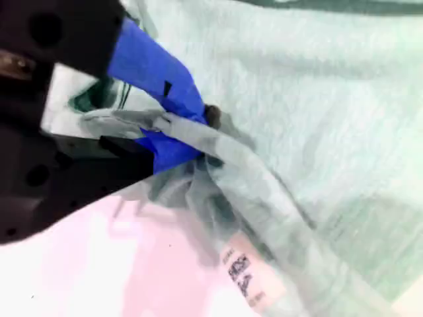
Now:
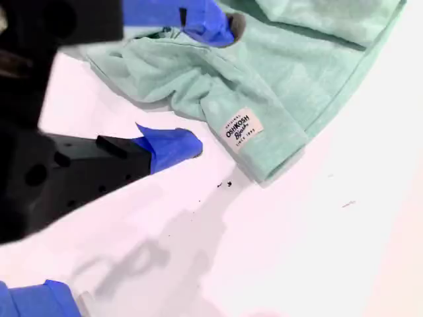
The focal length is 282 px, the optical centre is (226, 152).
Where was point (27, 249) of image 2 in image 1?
out of view
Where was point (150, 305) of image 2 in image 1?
out of view
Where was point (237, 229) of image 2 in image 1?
out of view
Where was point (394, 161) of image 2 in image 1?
out of view
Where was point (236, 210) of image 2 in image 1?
out of view
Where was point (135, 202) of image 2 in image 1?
out of view
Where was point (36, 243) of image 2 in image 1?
out of view
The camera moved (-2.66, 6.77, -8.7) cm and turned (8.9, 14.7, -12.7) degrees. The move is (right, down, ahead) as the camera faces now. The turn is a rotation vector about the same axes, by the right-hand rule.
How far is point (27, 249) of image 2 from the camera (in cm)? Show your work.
Same point in image 1: out of view, so can't triangulate
Depth ≈ 21.0 cm
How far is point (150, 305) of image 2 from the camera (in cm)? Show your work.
Same point in image 1: out of view, so can't triangulate
Depth ≈ 17.2 cm
